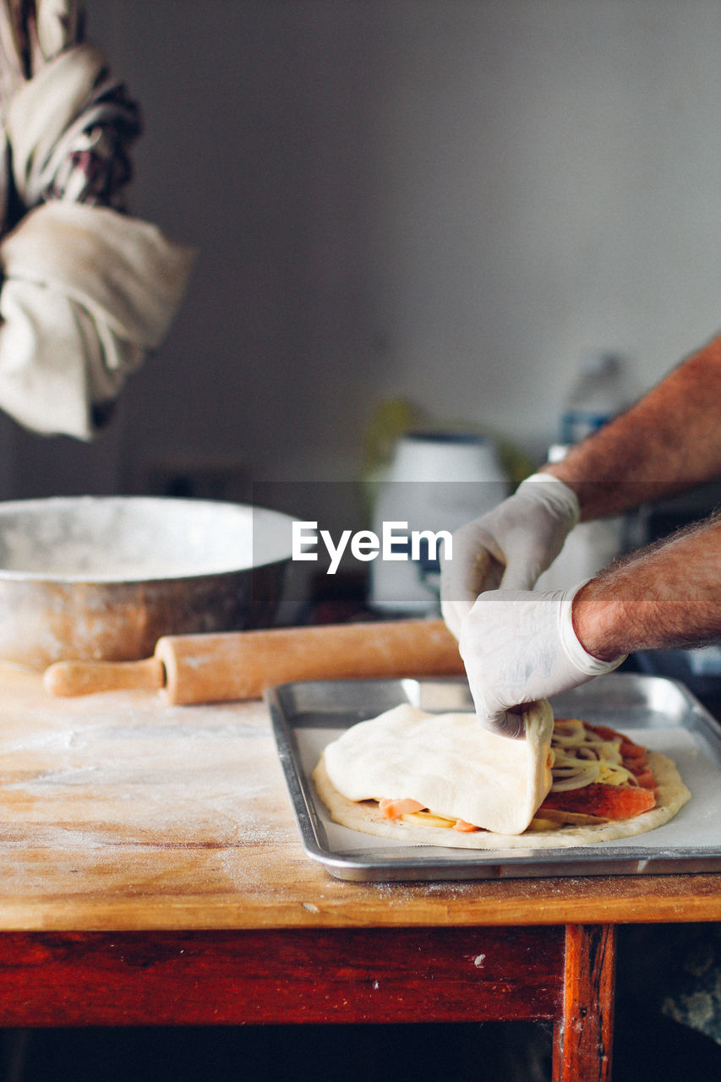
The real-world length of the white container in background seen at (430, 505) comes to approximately 22 cm.
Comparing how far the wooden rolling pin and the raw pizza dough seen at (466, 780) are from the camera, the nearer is the raw pizza dough.
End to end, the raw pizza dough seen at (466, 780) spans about 25 cm.
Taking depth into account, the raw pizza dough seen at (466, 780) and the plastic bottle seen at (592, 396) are 95 cm apart.
